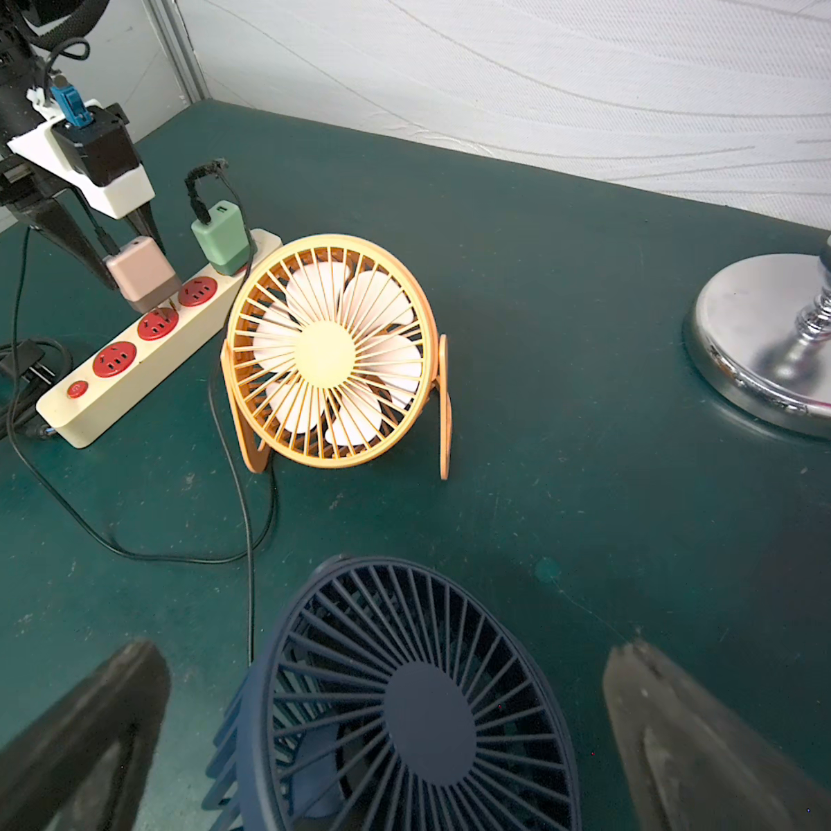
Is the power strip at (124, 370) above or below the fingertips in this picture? In the picture, the power strip at (124, 370) is above the fingertips.
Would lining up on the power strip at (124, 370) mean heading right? no
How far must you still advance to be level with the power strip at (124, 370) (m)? Looks like 0.299 m.
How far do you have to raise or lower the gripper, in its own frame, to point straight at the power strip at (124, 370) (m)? Move the gripper 0.062 m down.
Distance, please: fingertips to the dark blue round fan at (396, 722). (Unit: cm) roughly 8.7 cm
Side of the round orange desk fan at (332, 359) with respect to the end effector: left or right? Left for the round orange desk fan at (332, 359).
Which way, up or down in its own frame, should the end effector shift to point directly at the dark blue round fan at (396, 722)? It's down.
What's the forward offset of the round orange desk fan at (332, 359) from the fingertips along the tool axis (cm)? 21.2 cm along the approach axis.
